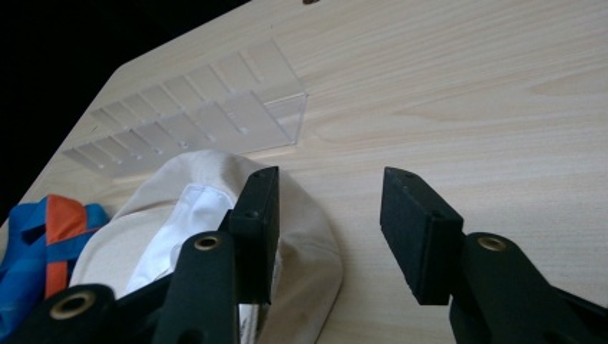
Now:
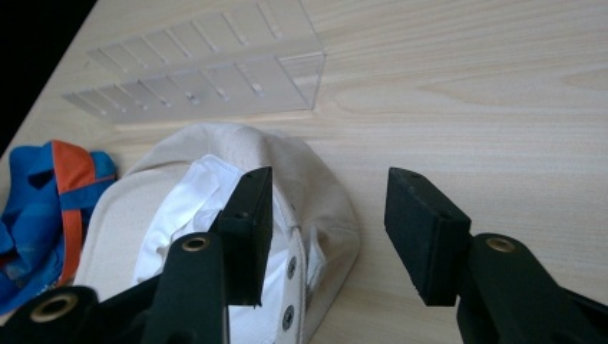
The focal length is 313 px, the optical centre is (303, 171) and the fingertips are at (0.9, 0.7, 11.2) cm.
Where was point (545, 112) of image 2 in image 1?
[518, 121]
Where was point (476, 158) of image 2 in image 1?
[455, 171]
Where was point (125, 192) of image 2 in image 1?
[111, 238]
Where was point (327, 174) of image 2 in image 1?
[306, 198]
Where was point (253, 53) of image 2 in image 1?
[241, 101]
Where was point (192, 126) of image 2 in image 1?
[172, 160]
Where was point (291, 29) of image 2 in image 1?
[273, 74]
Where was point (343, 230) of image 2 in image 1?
[319, 249]
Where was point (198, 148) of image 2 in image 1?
[180, 183]
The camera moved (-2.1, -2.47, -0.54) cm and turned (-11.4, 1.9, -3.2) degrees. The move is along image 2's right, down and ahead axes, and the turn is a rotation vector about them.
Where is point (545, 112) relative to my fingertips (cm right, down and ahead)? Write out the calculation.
Match in image 1: (518, 121)
Lens distortion: small
Corrected for the turn = (518, 121) rotated by (11.4, -1.9, 3.2) degrees = (517, 69)
Disparity in y = 69 - 112 = -43 px
Pixels from centre = 69 - 171 = -102 px
Depth = (focal length * move down - pixels from centre * move ahead) / disparity = (313 * (-2.47) - (-102) * (-0.54)) / (-43) = (-773.11 - 55.08) / (-43) = -828.19 / (-43) = 19.3 cm
Right of the camera ~ 15.1 cm
Down from the camera ~ -3.7 cm
Offset = (right, down, depth) - fingertips = (15.1, -3.7, 19.3) - (0.9, 0.7, 11.2) = (14.2, -4.4, 8.1) cm
Would closing now pinch that exact spot? no
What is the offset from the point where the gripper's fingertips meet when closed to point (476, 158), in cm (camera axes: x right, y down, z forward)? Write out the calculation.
Match in image 1: (455, 171)
Lens distortion: small
Corrected for the turn = (455, 171) rotated by (11.4, -1.9, 3.2) degrees = (446, 117)
Disparity in y = 117 - 158 = -41 px
Pixels from centre = 117 - 171 = -54 px
Depth = (focal length * move down - pixels from centre * move ahead) / disparity = (313 * (-2.47) - (-54) * (-0.54)) / (-41) = (-773.11 - 29.16) / (-41) = -802.27 / (-41) = 19.6 cm
Right of the camera = (x - centre x) * depth / focal length = (476 - 303) * 19.6 / 313 = 10.8 cm
Down from the camera = (y - centre y) * depth / focal length = (158 - 171) * 19.6 / 313 = -0.8 cm
Offset = (right, down, depth) - fingertips = (10.8, -0.8, 19.6) - (0.9, 0.7, 11.2) = (9.9, -1.5, 8.4) cm
Would closing now pinch that exact spot? no
